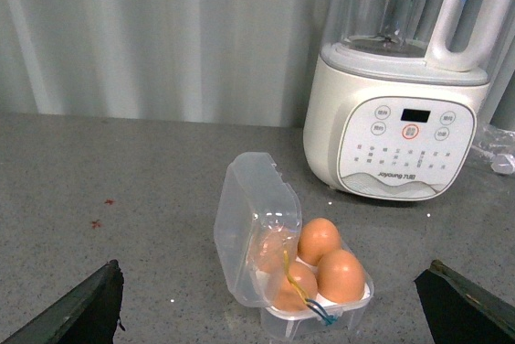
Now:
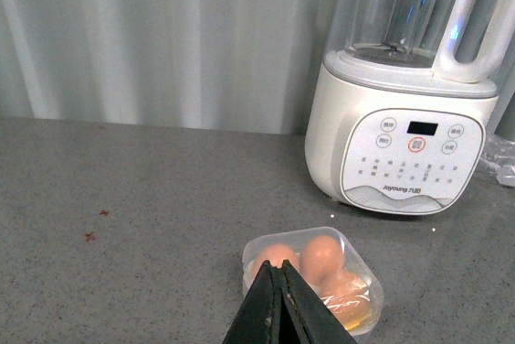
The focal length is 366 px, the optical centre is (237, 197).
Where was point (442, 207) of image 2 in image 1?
[436, 192]
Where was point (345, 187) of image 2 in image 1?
[342, 174]
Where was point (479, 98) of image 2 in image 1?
[470, 85]
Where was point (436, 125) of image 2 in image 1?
[428, 112]
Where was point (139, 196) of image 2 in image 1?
[142, 186]
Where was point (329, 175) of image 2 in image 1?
[326, 162]
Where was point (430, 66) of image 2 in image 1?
[423, 56]
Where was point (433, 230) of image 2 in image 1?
[428, 215]
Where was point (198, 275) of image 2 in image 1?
[201, 258]
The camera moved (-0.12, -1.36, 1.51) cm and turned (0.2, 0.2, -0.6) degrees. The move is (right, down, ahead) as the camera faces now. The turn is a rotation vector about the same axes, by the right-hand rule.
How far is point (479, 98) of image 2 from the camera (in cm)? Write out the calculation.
Same point in image 1: (470, 85)
Lens distortion: small
With the camera's turn undone = (470, 85) rotated by (-0.2, -0.2, 0.6) degrees = (469, 89)
Shift in x = 469 - 479 = -10 px
Pixels from centre = 469 - 237 = 232 px
Depth = (focal length × move right - pixels from centre × move ahead) / shift = (366 × (-0.12) - 232 × 1.51) / (-10) = (-43.92 - 350.32) / (-10) = -394.24 / (-10) = 39.4 cm
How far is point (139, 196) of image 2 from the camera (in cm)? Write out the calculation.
Same point in image 1: (142, 186)
Lens distortion: small
With the camera's turn undone = (142, 186) rotated by (-0.2, -0.2, 0.6) degrees = (141, 186)
Shift in y = 186 - 196 = -10 px
Pixels from centre = 186 - 197 = -11 px
Depth = (focal length × move down - pixels from centre × move ahead) / shift = (366 × (-1.36) - (-11) × 1.51) / (-10) = (-497.76 - (-16.61)) / (-10) = -481.15 / (-10) = 48.1 cm
